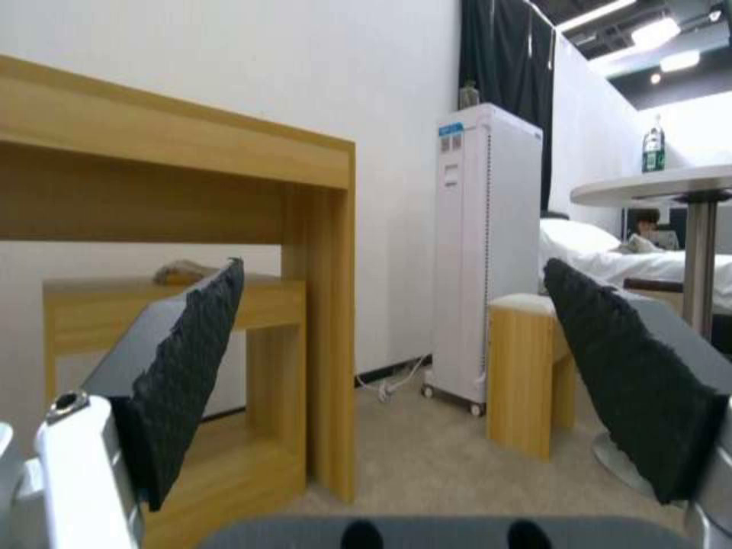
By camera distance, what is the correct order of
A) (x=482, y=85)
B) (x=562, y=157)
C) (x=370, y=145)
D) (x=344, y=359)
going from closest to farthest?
1. (x=344, y=359)
2. (x=370, y=145)
3. (x=482, y=85)
4. (x=562, y=157)

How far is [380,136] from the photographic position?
209.3cm

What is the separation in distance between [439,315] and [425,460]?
573 mm

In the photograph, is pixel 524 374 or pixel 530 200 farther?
pixel 530 200

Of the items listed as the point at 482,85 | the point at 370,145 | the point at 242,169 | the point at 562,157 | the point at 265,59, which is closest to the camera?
the point at 242,169

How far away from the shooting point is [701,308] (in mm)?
1130

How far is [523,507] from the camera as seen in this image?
3.444 ft

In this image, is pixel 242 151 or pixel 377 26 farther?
pixel 377 26

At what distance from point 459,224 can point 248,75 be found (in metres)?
1.023

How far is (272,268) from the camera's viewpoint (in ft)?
5.172

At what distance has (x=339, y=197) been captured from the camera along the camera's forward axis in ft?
3.359

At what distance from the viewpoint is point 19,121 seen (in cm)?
58.7

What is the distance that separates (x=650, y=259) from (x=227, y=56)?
223.2cm

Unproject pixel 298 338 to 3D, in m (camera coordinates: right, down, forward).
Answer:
(-0.201, 0.145, 1.071)

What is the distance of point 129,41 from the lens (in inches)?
50.49

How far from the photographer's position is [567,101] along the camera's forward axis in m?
3.568

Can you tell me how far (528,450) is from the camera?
1298 millimetres

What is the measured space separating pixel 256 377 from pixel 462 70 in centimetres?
217.9

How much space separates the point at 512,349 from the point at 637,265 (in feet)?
3.918

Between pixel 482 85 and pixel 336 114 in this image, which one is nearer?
pixel 336 114

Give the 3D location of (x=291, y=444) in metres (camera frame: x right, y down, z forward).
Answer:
(-0.230, 0.390, 1.111)

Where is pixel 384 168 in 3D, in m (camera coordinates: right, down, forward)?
(0.096, -0.447, 2.116)

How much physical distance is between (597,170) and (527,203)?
314.8cm
